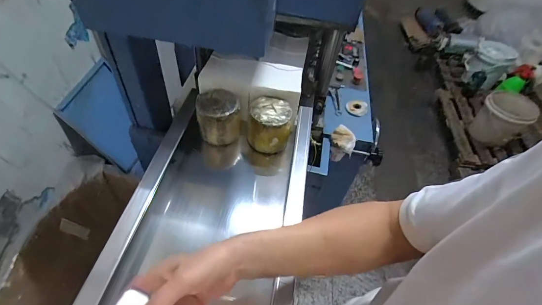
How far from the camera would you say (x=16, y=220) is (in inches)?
43.30

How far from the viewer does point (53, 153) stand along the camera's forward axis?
3.968 ft

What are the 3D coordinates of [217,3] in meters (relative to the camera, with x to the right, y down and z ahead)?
(-0.119, -0.326, 0.642)

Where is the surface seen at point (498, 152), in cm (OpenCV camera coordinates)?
(145.5, 0.1, 190.4)

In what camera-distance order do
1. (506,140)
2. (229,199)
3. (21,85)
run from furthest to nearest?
(506,140) > (21,85) > (229,199)

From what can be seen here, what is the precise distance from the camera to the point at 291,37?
32.51 inches

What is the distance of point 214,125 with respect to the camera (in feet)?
2.086

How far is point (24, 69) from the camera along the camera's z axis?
1.023 m

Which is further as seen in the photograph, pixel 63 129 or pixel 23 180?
pixel 63 129

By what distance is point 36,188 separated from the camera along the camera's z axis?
1.148 meters

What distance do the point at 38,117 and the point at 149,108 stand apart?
621 mm

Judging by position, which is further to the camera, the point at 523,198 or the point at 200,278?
the point at 200,278

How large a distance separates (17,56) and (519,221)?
4.530ft

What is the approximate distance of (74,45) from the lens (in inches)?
49.62

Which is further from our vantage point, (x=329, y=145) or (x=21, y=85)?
(x=21, y=85)

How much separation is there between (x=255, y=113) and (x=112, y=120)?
1011 millimetres

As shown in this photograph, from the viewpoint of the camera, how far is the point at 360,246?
37.9 centimetres

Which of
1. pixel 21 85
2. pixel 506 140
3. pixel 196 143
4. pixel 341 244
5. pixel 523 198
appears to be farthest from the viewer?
pixel 506 140

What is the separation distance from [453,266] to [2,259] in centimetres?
147.5

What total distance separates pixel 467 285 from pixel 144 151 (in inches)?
34.61

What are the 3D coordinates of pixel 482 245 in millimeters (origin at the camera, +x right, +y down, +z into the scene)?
(188, 83, 263)

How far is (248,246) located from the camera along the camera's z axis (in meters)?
0.346

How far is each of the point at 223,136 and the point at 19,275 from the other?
0.537 metres
